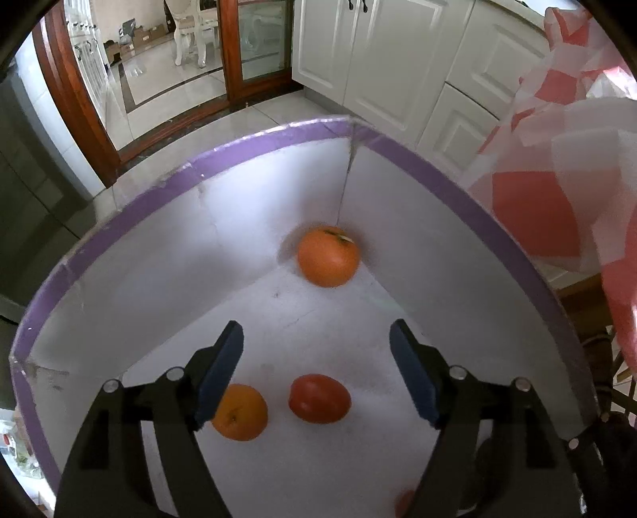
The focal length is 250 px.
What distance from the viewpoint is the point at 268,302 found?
0.178 metres

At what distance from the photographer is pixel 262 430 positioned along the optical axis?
0.134 m

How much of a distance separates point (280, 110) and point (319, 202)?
44.33 inches

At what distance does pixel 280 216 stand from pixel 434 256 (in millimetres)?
96

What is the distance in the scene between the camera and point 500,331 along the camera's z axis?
0.363 ft

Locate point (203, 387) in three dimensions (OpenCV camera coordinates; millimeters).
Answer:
(-39, 43, 69)

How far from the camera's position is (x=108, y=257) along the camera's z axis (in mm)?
82

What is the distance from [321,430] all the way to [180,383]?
12.1 centimetres

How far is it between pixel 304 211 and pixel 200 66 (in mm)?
2076

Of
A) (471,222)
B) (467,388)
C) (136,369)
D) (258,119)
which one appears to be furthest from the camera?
(258,119)

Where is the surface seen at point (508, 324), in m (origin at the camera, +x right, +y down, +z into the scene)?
(0.106, 0.034, 0.104)

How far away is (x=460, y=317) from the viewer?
0.137m

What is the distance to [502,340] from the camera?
0.112 metres

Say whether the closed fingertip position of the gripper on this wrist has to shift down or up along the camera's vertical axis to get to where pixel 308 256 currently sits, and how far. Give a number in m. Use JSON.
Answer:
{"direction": "up", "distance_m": 0.039}

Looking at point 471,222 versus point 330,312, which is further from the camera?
point 330,312

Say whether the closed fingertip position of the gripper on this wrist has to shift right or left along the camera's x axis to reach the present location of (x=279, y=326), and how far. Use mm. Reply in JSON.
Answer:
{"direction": "left", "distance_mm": 28}

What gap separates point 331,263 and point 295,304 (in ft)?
0.142

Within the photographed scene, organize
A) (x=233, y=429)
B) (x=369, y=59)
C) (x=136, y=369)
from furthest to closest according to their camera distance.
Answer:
(x=369, y=59), (x=136, y=369), (x=233, y=429)

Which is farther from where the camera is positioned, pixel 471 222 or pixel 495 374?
pixel 495 374

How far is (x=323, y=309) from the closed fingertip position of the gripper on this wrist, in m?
0.050

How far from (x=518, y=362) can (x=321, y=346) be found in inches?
5.43

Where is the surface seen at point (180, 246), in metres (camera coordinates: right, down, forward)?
(-0.072, -0.008, 0.114)

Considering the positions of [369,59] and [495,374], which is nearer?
[495,374]

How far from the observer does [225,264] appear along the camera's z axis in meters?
0.151

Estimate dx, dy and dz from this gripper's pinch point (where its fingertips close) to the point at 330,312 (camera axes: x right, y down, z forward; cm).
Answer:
(0.9, 0.2, 4.9)

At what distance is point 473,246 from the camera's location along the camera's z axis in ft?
0.341

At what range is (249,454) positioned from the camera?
132 millimetres
